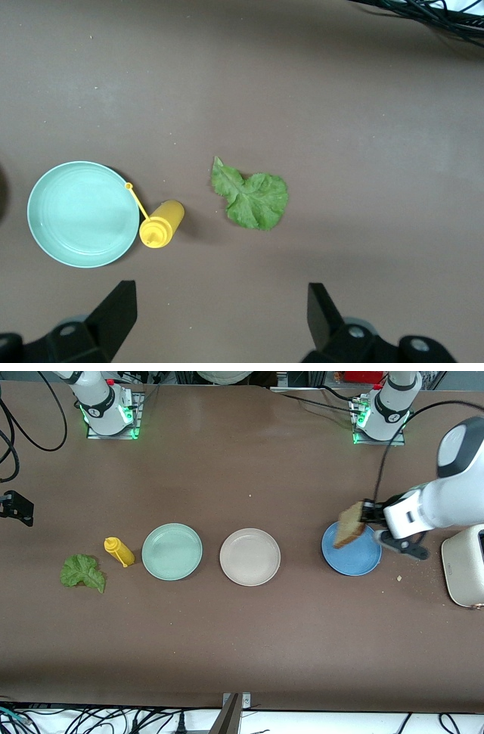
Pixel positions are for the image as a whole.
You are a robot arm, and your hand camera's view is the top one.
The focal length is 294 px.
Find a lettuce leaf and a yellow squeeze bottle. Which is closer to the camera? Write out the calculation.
Lettuce leaf: pixel (253, 198), depth ~ 56.3 cm
Yellow squeeze bottle: pixel (160, 224), depth ~ 41.4 cm
Depths: 41.4 < 56.3
Closer to the camera: yellow squeeze bottle
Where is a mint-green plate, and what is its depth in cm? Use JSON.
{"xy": [79, 214], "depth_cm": 54.8}
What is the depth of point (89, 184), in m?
0.543
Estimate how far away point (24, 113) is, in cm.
52.8
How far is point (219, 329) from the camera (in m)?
0.597
